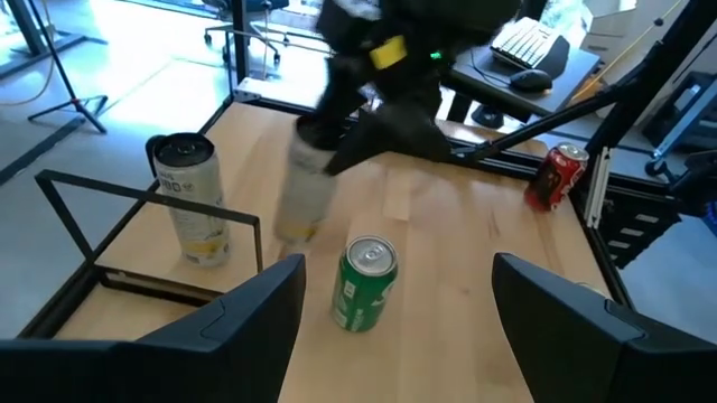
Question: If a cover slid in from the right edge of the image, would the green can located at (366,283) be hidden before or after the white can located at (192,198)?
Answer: before

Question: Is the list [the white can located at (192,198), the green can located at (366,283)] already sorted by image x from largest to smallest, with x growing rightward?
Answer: no

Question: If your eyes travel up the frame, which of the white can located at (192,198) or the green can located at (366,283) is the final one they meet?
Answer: the white can

